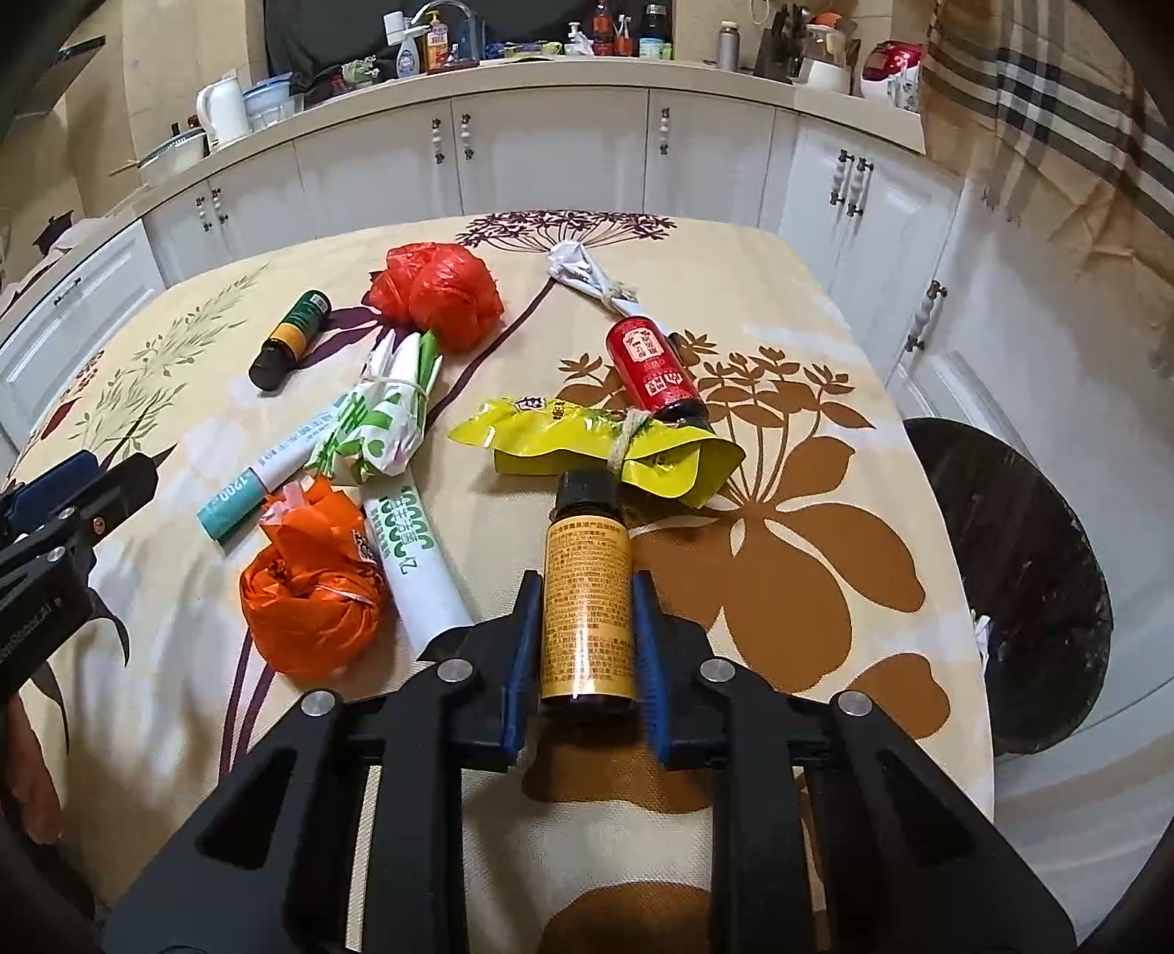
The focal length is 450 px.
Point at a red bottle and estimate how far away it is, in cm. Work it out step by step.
Position in the image: (654, 364)
Edges: (627, 393), (683, 365)
Apparent span = √((683 − 627)² + (393 − 365)²) = 63 px
Actual span ≈ 2.3 cm
Distance from the camera = focal length × actual span ÷ apparent span = 450 × 2.3 ÷ 63 = 16.4 cm
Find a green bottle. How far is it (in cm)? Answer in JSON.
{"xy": [290, 338], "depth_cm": 19.9}
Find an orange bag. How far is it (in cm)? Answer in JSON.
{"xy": [312, 588], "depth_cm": 10.0}
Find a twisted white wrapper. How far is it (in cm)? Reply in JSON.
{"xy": [588, 276], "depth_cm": 23.5}
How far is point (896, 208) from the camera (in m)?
0.496
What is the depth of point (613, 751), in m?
0.099
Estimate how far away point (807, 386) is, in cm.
18.5
